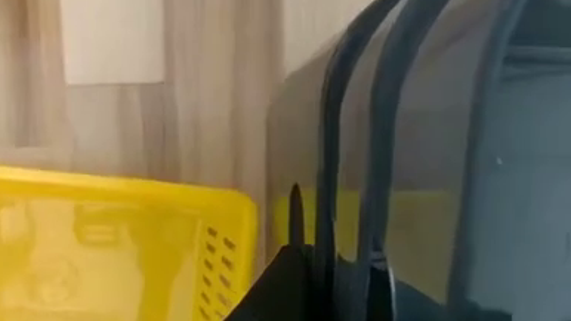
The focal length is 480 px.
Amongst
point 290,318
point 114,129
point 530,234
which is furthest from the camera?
point 114,129

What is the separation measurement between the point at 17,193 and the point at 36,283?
0.040 metres

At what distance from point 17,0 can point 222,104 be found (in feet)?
0.313

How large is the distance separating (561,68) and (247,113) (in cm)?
12.7

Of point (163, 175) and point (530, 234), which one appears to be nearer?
point (530, 234)

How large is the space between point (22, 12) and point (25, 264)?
0.351 ft

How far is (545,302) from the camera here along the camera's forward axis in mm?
185

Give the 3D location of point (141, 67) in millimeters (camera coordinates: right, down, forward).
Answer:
(-64, -41, 211)

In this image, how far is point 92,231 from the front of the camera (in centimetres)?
20.7

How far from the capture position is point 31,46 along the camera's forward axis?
20.1 cm

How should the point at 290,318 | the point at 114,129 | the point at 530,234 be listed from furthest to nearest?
1. the point at 114,129
2. the point at 530,234
3. the point at 290,318

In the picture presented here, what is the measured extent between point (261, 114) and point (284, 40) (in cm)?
3.6

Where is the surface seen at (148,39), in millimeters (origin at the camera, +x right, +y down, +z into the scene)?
(-60, -53, 211)

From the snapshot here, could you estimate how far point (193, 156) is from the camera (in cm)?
21.7

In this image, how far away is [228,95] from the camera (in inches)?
8.65

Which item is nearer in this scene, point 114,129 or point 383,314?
point 383,314

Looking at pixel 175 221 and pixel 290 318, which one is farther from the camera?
pixel 175 221

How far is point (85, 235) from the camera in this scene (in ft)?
0.677

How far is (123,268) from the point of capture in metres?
0.210

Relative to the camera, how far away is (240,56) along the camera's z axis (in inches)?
8.68

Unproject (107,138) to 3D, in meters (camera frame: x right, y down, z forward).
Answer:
(-0.078, -0.010, 0.208)

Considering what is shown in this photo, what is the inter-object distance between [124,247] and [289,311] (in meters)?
0.157

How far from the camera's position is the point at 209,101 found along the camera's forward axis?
0.714ft
